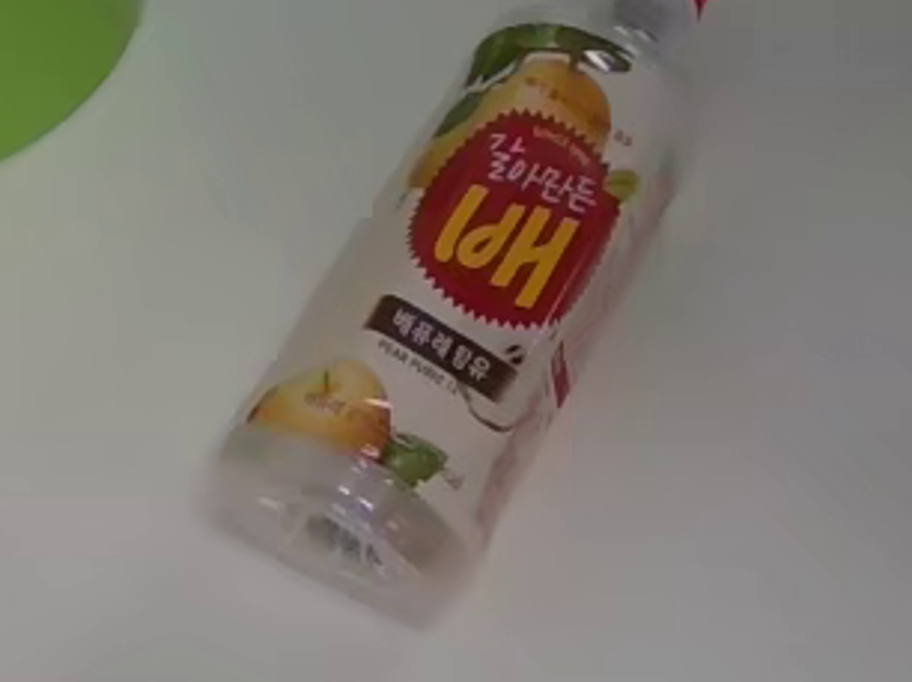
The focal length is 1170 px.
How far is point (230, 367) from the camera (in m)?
0.349
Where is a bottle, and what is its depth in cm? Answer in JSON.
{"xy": [400, 418], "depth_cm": 25.7}
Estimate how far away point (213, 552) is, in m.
0.320
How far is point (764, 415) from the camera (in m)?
0.295
